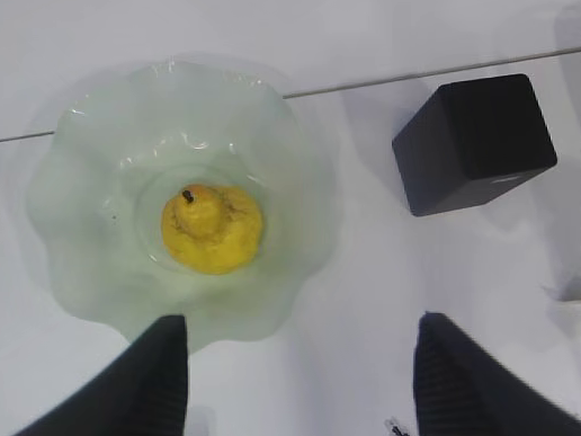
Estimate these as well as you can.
Measured from the camera, the spot at pixel (x=530, y=130) is 401 millimeters away.
Checking the spot at pixel (x=484, y=145) against the spot at pixel (x=501, y=234), the farther from the camera turns out to be the spot at pixel (x=501, y=234).
From the camera's viewpoint, the closer of the spot at pixel (x=197, y=346) and the spot at pixel (x=207, y=293) is the spot at pixel (x=197, y=346).
In camera coordinates, the spot at pixel (x=200, y=225) has a depth of 369 millimeters.
Along the camera's viewing axis, the spot at pixel (x=454, y=193) is 410 millimeters out.
